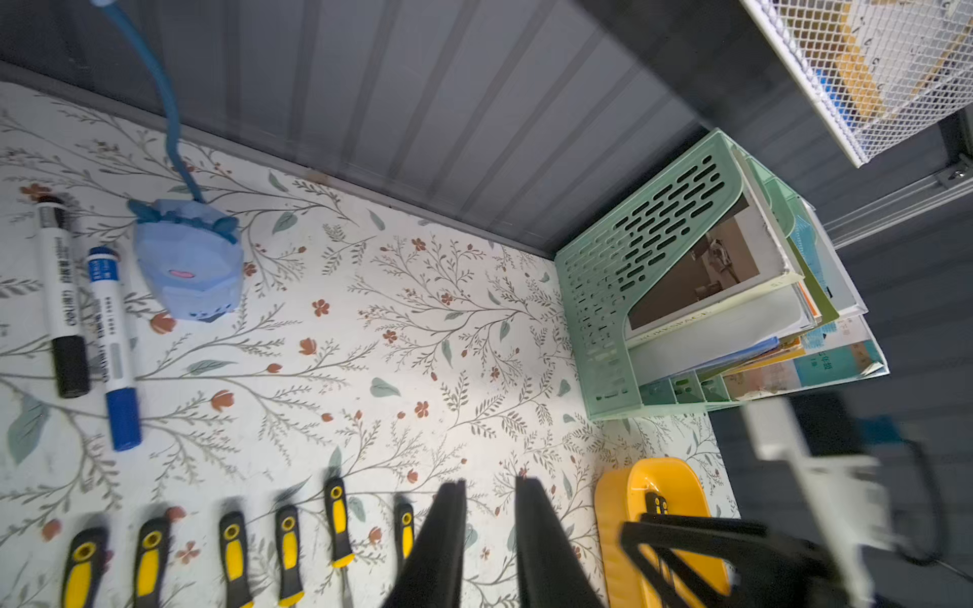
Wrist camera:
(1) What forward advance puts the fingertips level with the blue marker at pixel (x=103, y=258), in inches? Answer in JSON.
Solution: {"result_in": 6.9}
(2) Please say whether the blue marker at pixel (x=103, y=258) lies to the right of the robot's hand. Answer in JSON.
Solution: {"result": false}
